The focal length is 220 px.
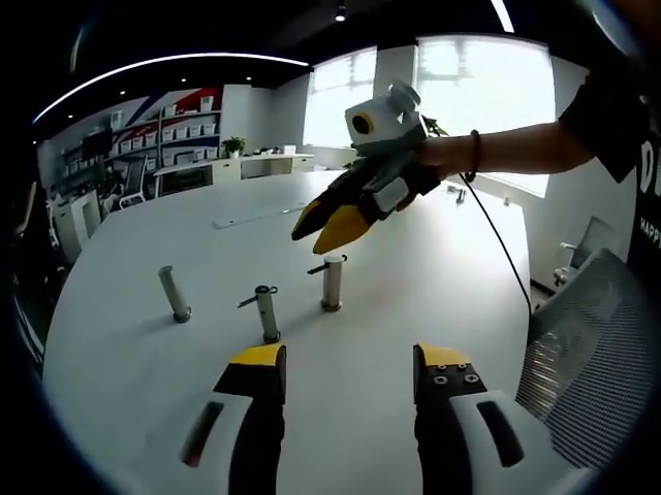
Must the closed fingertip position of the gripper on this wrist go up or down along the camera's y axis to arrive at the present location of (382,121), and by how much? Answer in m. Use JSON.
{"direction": "up", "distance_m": 0.186}

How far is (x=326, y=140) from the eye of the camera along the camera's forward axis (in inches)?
141.75

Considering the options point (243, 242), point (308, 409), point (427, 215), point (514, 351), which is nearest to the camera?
point (308, 409)

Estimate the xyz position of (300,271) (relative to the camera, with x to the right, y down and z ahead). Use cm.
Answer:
(-6.6, 3.0, 31.3)

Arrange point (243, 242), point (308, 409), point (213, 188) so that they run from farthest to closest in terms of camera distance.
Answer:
point (213, 188) → point (243, 242) → point (308, 409)

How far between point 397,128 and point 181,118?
5.56m

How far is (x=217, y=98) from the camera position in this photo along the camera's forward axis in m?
3.59

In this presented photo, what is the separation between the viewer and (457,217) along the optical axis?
68.3cm

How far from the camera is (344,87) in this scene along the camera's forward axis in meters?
2.97

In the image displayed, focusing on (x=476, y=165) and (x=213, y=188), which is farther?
(x=213, y=188)

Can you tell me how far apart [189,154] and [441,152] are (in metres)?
4.89

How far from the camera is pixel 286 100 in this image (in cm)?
412.9

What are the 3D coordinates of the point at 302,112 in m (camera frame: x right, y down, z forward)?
(-0.909, -2.905, 3.855)

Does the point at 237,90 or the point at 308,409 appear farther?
the point at 237,90

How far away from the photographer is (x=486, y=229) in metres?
0.61

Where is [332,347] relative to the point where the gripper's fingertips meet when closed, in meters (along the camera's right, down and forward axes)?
(-0.017, 0.036, 0.085)

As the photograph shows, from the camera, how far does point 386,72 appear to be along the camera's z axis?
7.359 feet

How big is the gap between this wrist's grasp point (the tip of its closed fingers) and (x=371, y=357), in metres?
0.09

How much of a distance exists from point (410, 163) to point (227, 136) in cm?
554.2

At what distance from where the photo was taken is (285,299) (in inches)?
10.09

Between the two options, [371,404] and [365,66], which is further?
[365,66]

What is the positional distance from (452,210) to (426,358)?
80.0 cm

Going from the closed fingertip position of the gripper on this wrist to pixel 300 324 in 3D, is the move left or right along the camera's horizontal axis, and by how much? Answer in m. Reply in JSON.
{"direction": "left", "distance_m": 0.053}

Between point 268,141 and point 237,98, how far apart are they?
151.9 centimetres

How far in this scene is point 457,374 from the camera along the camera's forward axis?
7.2 cm

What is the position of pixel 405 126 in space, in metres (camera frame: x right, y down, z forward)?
(0.059, -0.123, 0.184)

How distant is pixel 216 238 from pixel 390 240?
1.169 ft
